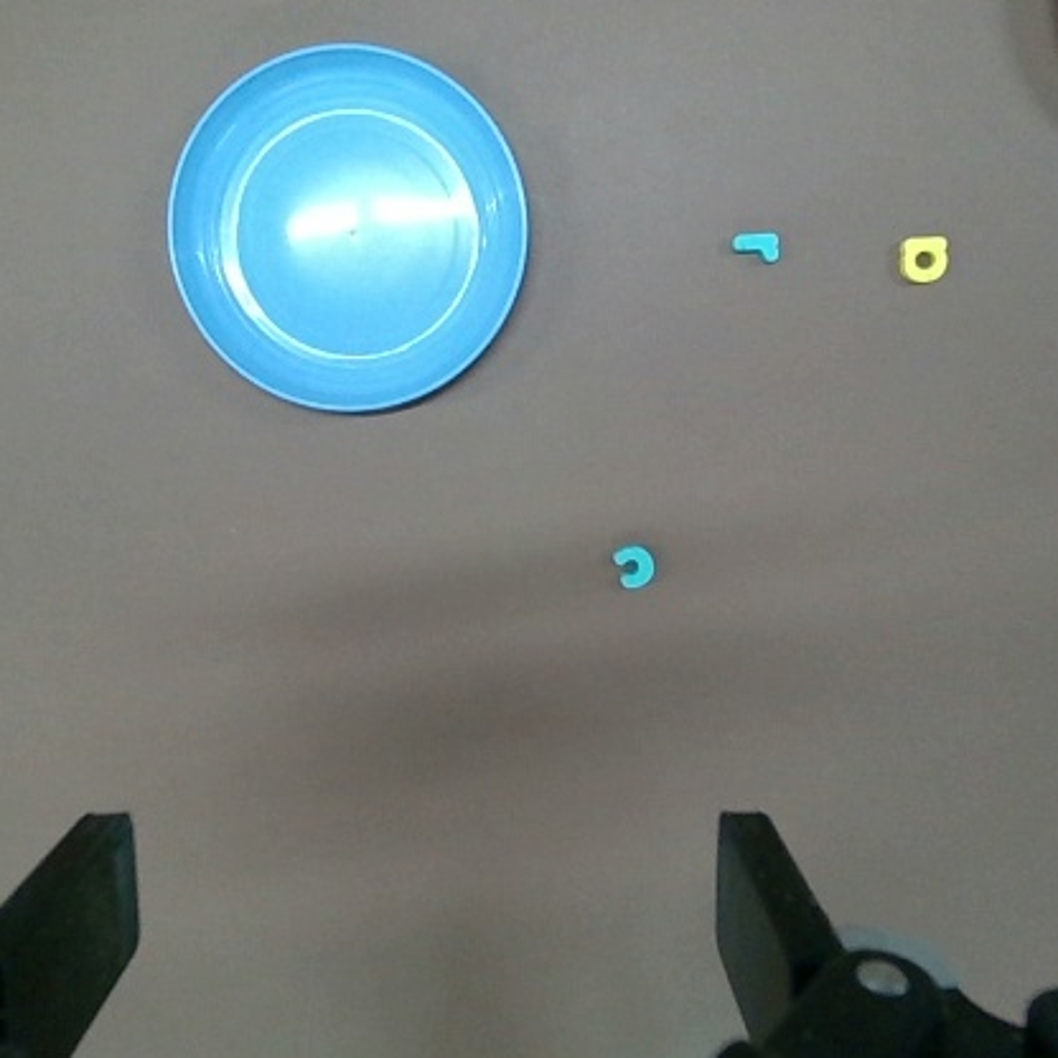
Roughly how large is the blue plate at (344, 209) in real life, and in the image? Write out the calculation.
Physical size ~ 19.6 cm
Opposite edges: (347, 47), (347, 410)
Apparent size = 410 - 47 = 363 px
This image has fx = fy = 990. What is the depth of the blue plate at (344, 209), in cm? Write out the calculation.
Depth = focal length * physical size / apparent size = 990 * 19.6 / 363 = 53.5 cm
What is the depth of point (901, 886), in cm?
61.0
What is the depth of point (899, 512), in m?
0.58
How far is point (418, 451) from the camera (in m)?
0.58
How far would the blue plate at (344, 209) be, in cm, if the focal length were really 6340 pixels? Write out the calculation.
Depth = focal length * physical size / apparent size = 6340 * 19.6 / 363 = 342.3 cm
